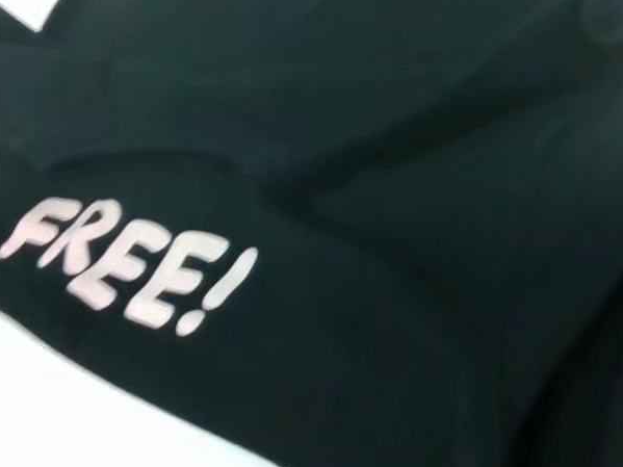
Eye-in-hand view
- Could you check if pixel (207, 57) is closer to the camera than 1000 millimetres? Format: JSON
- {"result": true}
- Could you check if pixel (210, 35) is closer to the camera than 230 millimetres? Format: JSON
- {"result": false}
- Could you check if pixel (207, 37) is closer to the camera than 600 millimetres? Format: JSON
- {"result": true}
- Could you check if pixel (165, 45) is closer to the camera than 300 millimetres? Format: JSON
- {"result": false}
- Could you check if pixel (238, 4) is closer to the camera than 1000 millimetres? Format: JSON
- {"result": true}
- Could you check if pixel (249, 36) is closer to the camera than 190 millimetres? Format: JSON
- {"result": false}
